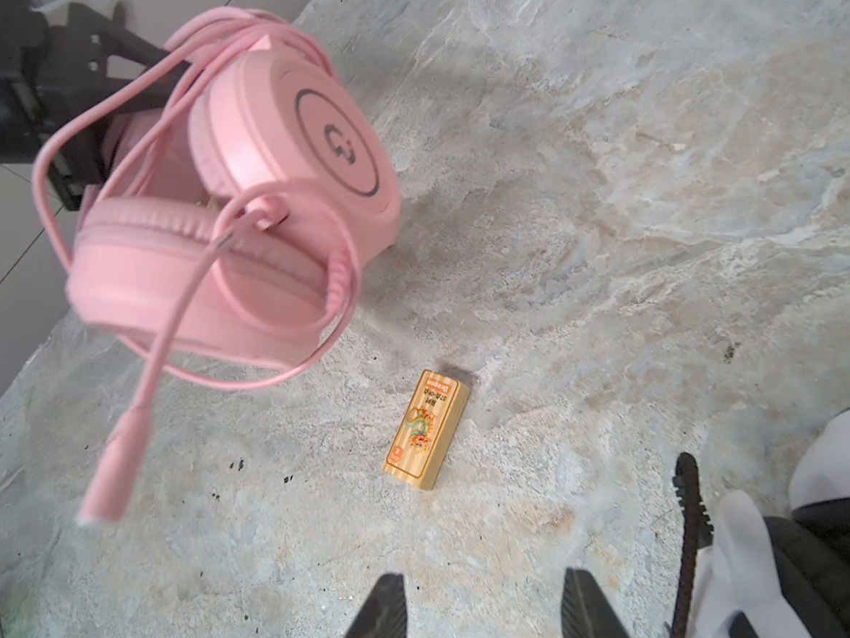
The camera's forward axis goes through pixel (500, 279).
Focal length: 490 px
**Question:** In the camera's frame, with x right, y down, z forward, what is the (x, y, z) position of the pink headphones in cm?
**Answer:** -9.4, -1.4, 18.6

